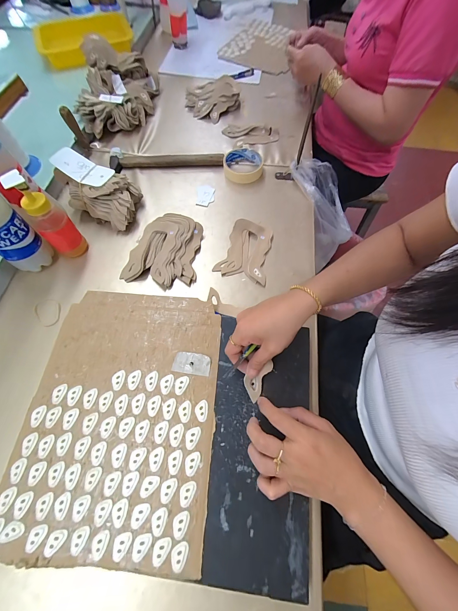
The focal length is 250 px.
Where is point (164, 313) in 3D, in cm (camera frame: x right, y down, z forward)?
(-10.0, 1.2, 38.4)

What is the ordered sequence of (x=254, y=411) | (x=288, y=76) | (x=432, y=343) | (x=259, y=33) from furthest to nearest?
1. (x=259, y=33)
2. (x=288, y=76)
3. (x=254, y=411)
4. (x=432, y=343)

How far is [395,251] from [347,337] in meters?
0.168

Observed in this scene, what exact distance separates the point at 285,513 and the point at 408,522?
12.3cm

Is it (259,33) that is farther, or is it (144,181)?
(259,33)

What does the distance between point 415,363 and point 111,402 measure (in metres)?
0.343

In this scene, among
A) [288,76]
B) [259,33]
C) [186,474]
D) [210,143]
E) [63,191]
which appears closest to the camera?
[186,474]

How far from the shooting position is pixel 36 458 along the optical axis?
11.82 inches

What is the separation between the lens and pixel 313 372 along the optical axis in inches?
14.60

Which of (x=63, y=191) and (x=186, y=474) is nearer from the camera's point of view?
(x=186, y=474)

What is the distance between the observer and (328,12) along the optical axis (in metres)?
1.598

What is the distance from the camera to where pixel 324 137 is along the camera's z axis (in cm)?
71.2

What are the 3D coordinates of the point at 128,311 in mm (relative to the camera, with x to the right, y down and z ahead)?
(-154, 10, 383)

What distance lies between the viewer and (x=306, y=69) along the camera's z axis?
0.596m

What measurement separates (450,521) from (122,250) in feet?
1.731

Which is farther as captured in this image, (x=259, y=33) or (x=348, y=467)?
(x=259, y=33)

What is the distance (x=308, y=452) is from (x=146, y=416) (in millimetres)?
199

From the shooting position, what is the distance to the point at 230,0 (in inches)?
35.03

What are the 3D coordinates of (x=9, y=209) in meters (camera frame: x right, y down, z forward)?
(-0.315, -0.138, 0.358)

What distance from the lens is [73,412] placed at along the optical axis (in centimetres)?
32.3

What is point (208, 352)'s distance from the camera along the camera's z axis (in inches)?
14.18

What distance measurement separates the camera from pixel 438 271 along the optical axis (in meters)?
0.208

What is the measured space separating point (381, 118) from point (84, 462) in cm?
83.4
